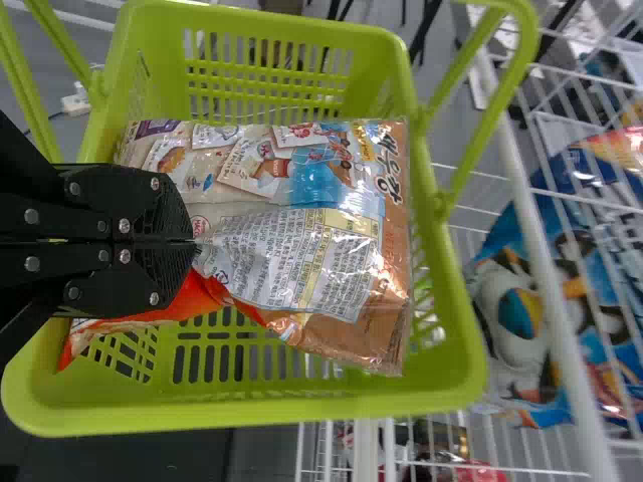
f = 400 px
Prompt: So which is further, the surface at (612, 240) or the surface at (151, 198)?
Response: the surface at (612, 240)

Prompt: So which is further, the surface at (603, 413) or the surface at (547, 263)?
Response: the surface at (603, 413)

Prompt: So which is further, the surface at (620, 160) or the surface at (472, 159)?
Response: the surface at (620, 160)

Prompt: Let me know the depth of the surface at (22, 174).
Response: 3.9 in

